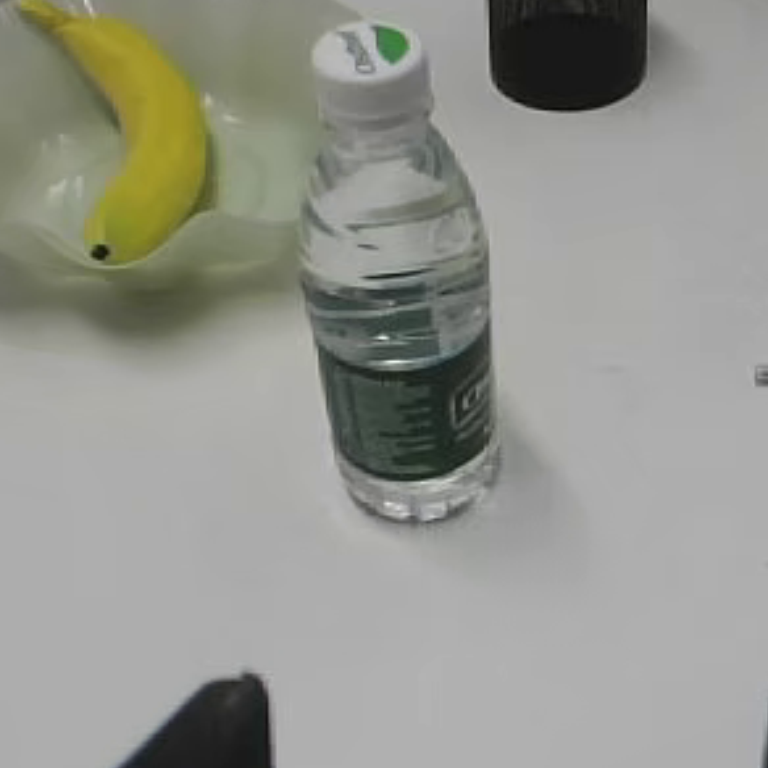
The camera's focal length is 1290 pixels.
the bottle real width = 55 mm
